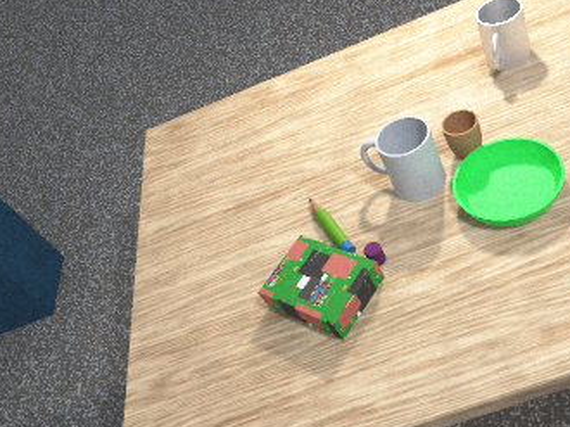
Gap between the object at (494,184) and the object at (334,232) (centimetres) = 14.6
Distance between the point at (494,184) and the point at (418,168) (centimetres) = 10.5
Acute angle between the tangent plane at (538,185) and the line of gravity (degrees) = 90
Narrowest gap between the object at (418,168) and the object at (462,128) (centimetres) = 1.9
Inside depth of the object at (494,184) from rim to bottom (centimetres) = 2.5
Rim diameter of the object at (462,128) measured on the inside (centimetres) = 4.5
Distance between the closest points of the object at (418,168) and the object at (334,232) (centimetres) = 8.5
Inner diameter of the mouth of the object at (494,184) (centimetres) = 13.2
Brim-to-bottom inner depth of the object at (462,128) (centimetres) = 5.2
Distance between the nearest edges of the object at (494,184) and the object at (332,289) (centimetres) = 12.8
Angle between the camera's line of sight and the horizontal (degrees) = 42
